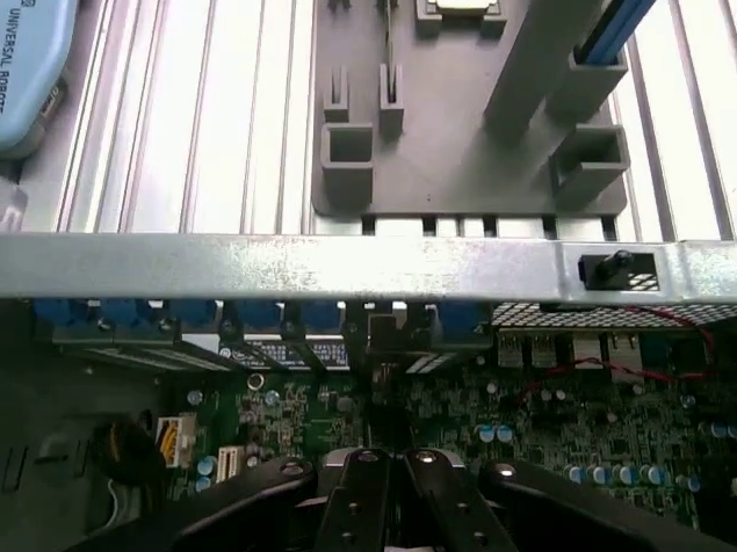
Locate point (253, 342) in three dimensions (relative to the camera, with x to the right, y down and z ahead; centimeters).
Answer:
(-4.0, 2.3, 15.8)

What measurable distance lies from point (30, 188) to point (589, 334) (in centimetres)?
35.8

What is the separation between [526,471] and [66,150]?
13.72 inches

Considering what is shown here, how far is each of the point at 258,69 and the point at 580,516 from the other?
34.1 cm

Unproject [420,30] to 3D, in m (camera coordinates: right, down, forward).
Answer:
(0.038, -0.179, 0.334)

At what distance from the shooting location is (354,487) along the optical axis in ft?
0.31

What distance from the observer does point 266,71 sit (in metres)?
0.33

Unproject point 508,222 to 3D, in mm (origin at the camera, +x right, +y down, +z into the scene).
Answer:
(92, -36, 302)

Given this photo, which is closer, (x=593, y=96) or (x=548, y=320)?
(x=548, y=320)

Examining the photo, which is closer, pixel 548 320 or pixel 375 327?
pixel 375 327

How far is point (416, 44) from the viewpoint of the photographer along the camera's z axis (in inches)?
13.17

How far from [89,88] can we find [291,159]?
160mm

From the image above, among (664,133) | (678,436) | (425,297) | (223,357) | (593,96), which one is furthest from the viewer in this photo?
(664,133)

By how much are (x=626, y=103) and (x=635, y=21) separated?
85 mm

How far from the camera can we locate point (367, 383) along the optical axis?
0.25 metres

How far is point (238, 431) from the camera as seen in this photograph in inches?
9.52

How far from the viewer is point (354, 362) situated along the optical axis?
213mm

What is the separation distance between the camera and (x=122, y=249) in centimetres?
11.3

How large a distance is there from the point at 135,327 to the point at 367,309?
0.08m

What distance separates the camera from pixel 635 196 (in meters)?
0.31

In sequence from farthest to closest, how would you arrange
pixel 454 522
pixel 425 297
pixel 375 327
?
pixel 375 327 → pixel 425 297 → pixel 454 522

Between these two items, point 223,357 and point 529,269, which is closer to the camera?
point 529,269

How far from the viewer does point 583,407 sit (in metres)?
0.25
